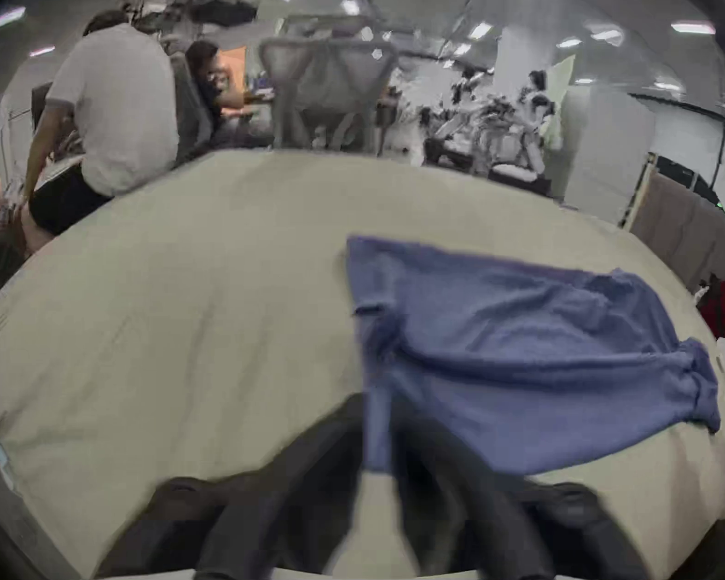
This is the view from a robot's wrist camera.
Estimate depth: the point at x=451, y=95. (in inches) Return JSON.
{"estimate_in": 106.6}
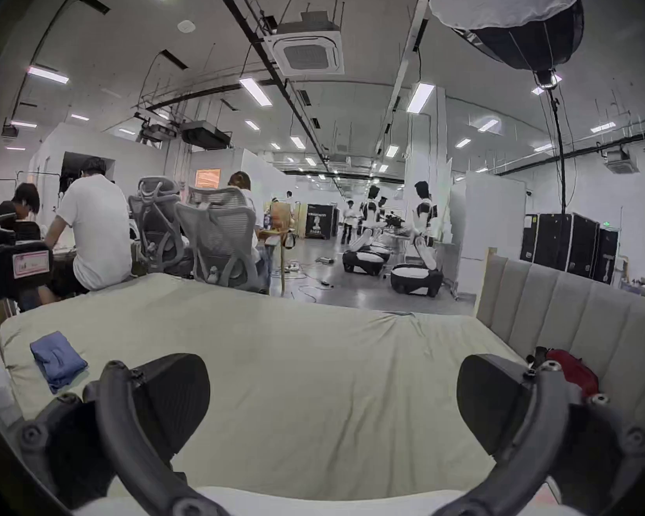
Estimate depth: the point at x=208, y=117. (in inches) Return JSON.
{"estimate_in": 226.7}
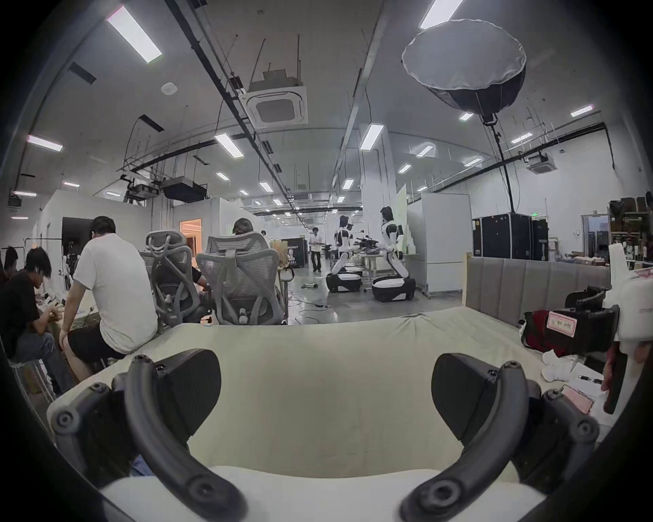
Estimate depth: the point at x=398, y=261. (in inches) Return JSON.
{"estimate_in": 119.1}
